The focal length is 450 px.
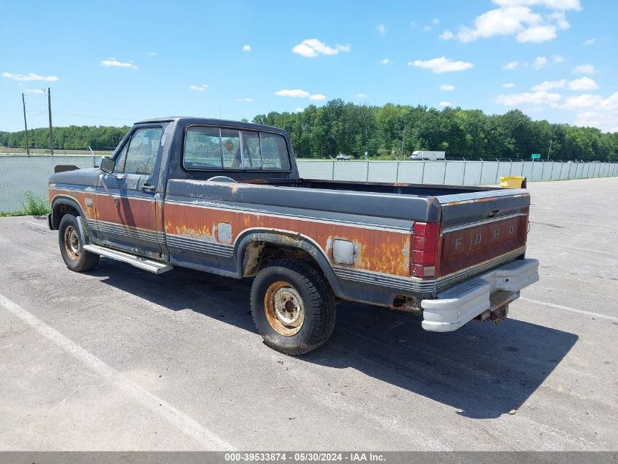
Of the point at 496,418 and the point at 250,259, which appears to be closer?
the point at 496,418

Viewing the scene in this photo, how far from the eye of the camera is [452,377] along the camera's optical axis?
3.84 metres

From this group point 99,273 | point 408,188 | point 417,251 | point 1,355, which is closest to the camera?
point 417,251

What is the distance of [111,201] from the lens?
5.60 m

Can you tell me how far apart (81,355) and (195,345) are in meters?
0.98

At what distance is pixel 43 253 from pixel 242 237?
5.61 meters

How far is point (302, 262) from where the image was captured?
3.95 metres

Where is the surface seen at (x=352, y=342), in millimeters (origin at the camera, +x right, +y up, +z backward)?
(433, -1097, -4492)

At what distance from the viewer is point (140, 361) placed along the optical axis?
12.9ft

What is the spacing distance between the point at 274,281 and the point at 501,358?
224 centimetres

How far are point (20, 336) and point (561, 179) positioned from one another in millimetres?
53935

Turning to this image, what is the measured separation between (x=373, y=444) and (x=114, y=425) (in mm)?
1719

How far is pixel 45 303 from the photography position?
5314 millimetres

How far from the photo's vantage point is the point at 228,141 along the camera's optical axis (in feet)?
17.9

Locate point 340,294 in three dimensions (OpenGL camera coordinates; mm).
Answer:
(260, -507, -3686)

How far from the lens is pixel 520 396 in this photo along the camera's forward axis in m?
3.55

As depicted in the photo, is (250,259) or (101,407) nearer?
(101,407)

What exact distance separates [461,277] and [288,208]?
153cm

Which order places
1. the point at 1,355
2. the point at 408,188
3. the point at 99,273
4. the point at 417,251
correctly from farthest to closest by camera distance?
the point at 99,273
the point at 408,188
the point at 1,355
the point at 417,251

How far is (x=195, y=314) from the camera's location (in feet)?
16.9

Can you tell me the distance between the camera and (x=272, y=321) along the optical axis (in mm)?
4277

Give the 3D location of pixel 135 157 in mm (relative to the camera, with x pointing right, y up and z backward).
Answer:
(-2093, 903, -5471)

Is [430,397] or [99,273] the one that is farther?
[99,273]
